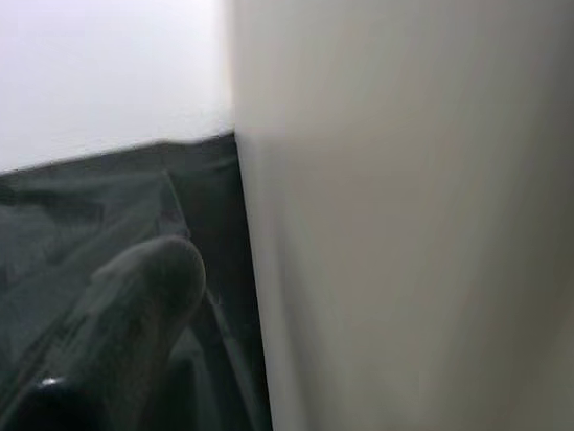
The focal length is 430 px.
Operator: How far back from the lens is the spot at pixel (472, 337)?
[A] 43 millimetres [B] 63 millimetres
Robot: B
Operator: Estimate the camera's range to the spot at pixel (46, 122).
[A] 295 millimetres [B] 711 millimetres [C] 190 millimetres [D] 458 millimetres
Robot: D
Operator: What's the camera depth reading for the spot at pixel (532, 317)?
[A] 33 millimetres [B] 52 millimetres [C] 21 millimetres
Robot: B
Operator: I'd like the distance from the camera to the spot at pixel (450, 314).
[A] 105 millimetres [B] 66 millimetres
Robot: B
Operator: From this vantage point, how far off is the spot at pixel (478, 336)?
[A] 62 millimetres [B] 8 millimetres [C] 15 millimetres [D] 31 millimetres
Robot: A
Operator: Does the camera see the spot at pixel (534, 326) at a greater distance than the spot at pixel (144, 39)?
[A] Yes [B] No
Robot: B
